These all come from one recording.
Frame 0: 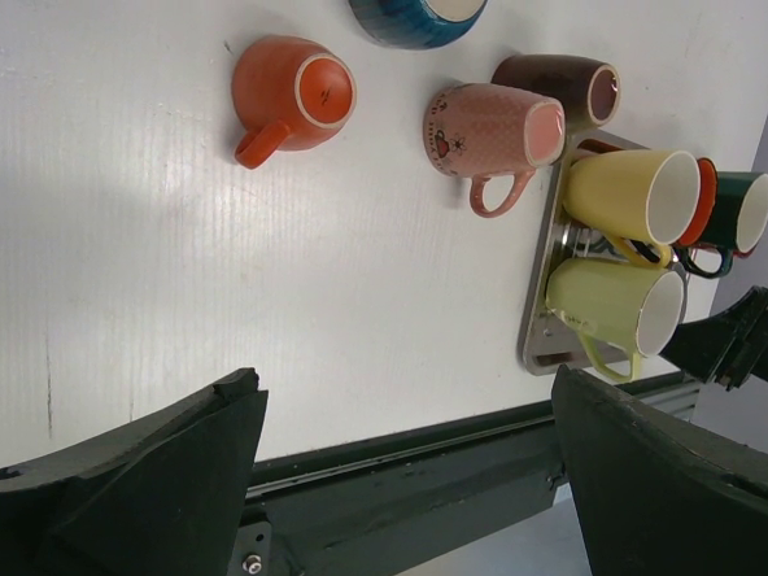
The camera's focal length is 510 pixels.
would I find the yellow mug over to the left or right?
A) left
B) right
B
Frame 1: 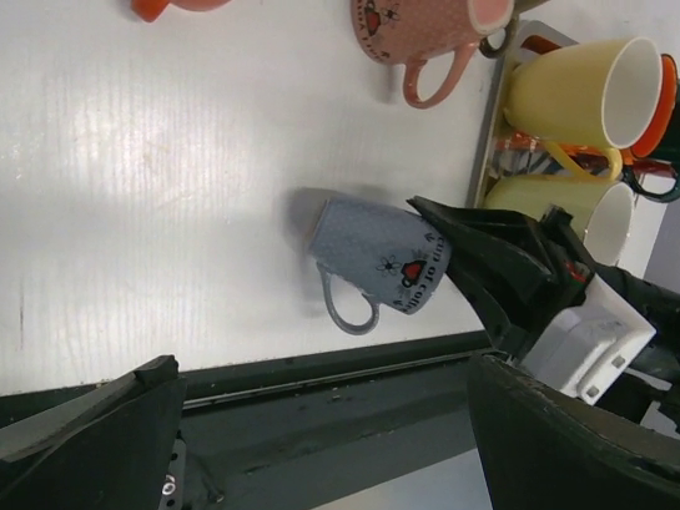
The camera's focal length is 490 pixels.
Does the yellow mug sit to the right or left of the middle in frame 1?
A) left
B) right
B
